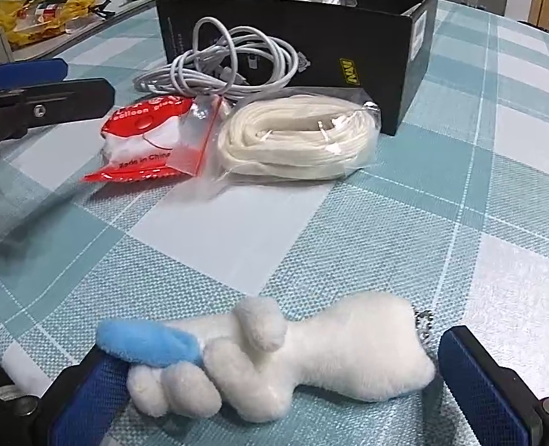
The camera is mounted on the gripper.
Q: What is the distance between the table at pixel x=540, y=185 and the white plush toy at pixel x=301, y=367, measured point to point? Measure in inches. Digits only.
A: 7.0
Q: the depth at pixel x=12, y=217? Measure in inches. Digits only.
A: 7.1
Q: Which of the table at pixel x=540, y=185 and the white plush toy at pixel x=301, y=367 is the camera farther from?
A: table
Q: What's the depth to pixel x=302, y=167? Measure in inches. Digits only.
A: 6.7
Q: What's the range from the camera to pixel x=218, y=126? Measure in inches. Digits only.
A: 8.0
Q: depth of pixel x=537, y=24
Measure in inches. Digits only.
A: 62.8
